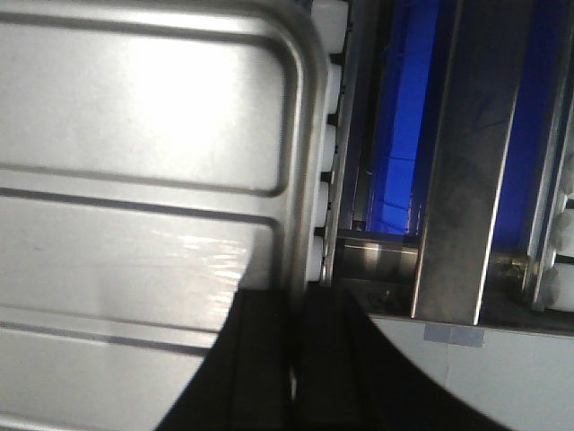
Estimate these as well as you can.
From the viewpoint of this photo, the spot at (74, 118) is 12 cm away.
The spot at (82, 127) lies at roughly 13 cm from the camera.
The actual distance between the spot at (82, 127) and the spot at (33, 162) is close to 2 cm.
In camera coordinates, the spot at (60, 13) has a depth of 12 cm.
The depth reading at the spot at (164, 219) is 13 cm.
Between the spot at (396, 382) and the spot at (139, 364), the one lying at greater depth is the spot at (139, 364).
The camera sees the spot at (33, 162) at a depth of 13 cm.
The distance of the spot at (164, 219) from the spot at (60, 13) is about 6 cm.
